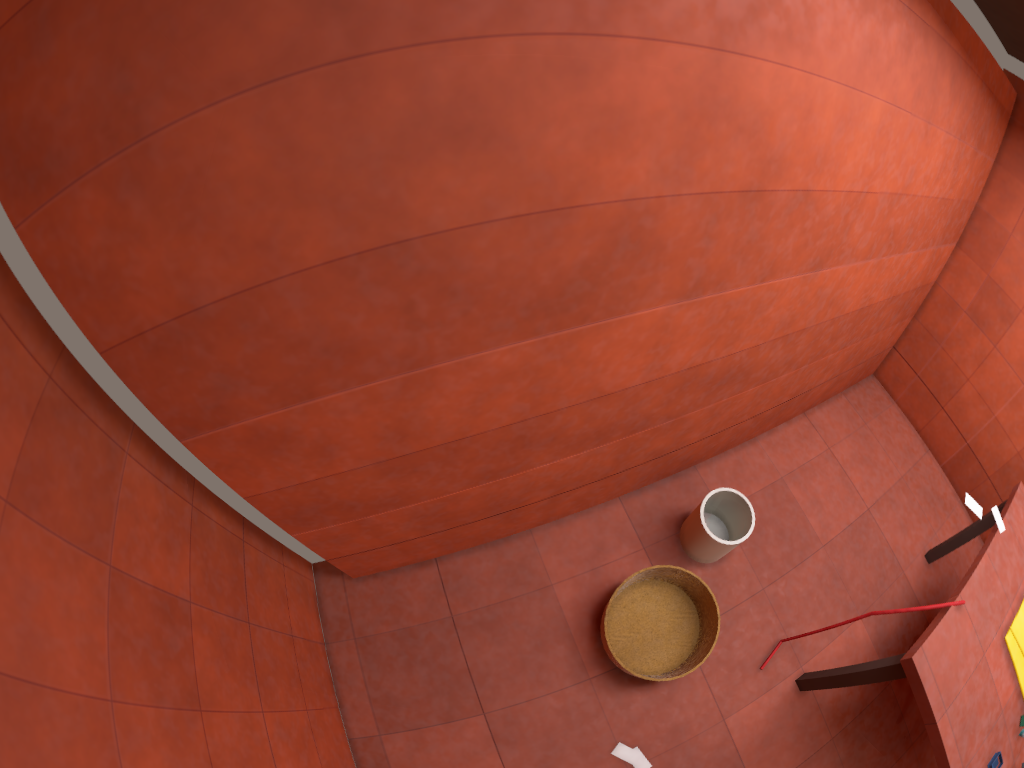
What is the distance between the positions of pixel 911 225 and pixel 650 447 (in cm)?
149.4

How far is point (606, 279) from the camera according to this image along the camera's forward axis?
2.735 ft

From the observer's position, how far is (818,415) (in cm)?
212.1

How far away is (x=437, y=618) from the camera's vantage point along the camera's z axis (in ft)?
5.169

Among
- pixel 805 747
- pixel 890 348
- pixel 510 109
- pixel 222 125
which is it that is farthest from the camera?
pixel 890 348

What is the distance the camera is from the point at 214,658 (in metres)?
0.763

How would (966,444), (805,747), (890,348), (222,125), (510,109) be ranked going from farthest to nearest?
(890,348)
(966,444)
(805,747)
(510,109)
(222,125)

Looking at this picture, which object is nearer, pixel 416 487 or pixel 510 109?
pixel 510 109

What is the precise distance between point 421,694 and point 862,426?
289.3 cm

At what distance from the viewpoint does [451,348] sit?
2.758 ft

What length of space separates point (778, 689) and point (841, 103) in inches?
83.70

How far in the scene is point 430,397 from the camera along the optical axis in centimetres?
93.2

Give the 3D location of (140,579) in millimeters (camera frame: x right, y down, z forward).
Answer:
(-864, 455, 628)

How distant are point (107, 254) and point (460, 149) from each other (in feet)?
1.927

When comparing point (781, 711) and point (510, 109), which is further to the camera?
point (781, 711)

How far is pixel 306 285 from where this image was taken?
62.0 cm

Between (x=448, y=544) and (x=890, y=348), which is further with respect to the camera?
(x=890, y=348)

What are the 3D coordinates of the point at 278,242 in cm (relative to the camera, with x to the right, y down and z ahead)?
(-35.5, -21.5, 54.6)

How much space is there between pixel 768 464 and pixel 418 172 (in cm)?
219.9

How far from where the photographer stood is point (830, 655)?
4.166 feet

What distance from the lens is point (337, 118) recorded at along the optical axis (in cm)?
44.6

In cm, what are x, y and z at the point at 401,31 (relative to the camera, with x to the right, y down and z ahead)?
(-13.9, -44.3, 38.4)

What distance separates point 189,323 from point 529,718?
1718 millimetres
